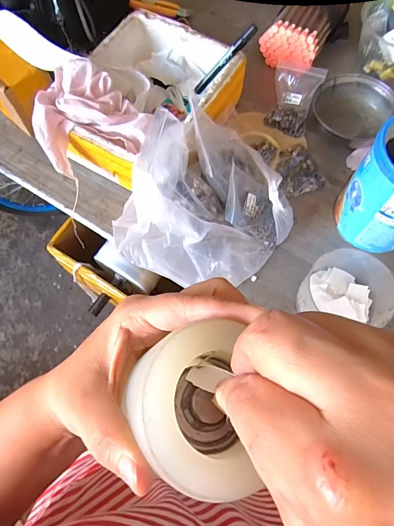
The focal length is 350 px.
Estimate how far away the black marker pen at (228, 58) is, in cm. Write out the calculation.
Edge pixels: (256, 26), (194, 92)
Actual size across the line of sight ~ 15.4 cm
Size in the image = sqrt((256 - 194)**2 + (92 - 26)**2) = 91 px
Distance = focal length * actual size / size in the image = 350 * 15.4 / 91 = 59.2 cm
